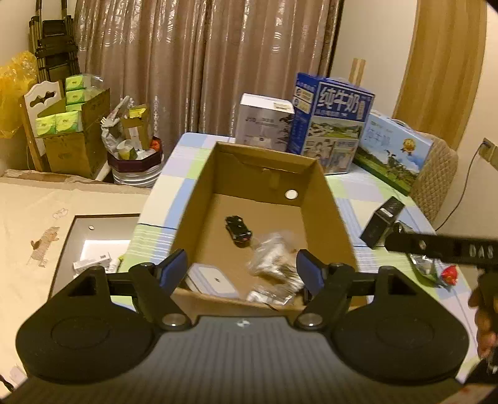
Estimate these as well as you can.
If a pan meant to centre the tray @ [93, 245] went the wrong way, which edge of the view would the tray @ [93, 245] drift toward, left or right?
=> Left
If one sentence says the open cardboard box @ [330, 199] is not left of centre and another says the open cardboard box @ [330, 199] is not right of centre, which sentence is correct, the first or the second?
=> The first
